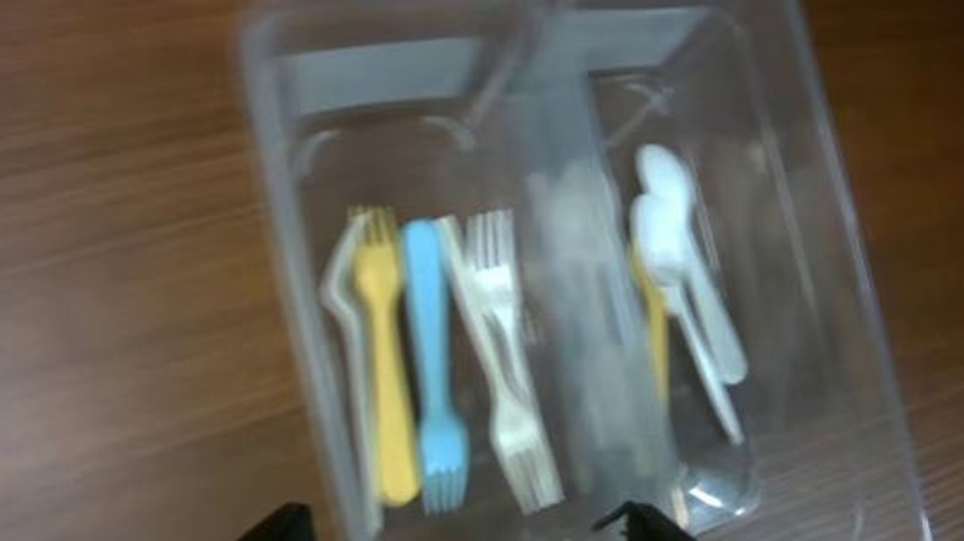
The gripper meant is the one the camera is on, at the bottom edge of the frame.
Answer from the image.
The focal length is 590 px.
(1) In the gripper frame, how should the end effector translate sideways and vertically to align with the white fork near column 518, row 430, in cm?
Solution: right by 2.6 cm and down by 12.9 cm
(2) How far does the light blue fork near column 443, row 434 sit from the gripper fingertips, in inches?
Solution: 8.6 in
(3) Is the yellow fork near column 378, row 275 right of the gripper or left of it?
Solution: left
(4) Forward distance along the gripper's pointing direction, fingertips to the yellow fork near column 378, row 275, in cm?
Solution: 21.8 cm
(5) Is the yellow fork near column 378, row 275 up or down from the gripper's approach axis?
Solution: down
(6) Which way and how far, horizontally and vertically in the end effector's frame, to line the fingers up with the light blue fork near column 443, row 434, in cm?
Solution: left by 1.6 cm and down by 11.7 cm
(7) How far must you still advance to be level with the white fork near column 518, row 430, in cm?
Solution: 20.3 cm
